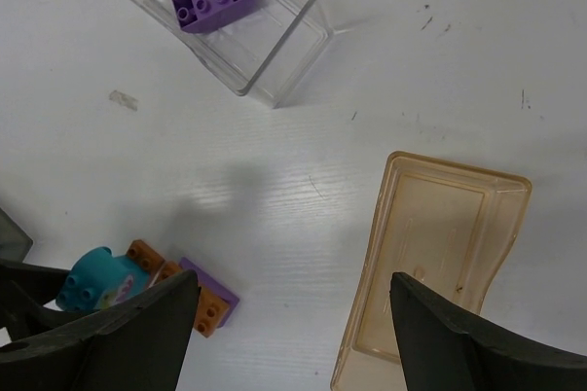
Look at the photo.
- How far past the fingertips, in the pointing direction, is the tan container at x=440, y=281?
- 0.074 metres
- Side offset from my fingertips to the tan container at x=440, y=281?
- Right by 0.105 metres
